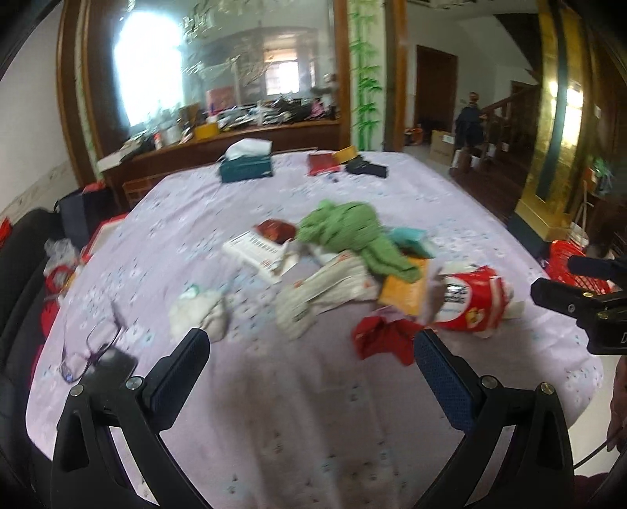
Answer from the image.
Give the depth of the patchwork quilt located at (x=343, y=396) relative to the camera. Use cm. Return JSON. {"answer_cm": null}
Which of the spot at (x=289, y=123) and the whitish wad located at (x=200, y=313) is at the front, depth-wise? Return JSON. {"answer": "whitish wad located at (x=200, y=313)"}
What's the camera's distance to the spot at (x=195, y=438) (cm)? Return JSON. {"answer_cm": 15.9}
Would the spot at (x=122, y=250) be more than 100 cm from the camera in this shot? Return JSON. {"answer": false}
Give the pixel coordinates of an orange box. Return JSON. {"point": [404, 290]}
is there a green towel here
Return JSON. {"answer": true}
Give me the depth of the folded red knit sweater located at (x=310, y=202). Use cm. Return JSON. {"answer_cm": null}
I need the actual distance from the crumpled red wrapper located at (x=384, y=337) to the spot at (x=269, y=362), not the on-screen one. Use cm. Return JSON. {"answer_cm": 11.7}
